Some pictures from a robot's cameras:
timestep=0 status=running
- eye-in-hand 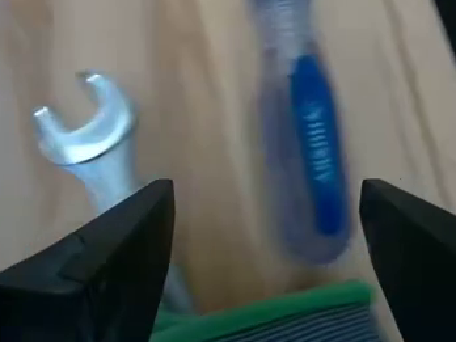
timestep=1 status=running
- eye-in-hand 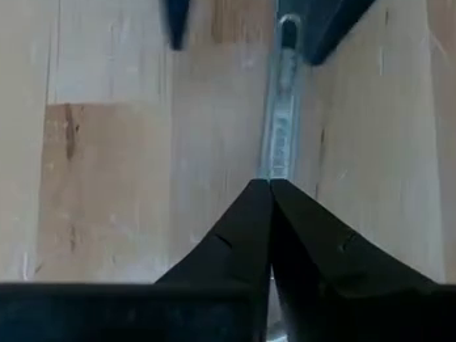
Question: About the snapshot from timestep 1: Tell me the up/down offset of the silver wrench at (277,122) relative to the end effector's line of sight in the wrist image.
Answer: 0.8 cm up

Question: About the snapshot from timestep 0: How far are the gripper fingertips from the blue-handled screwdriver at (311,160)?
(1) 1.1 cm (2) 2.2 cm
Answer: 2

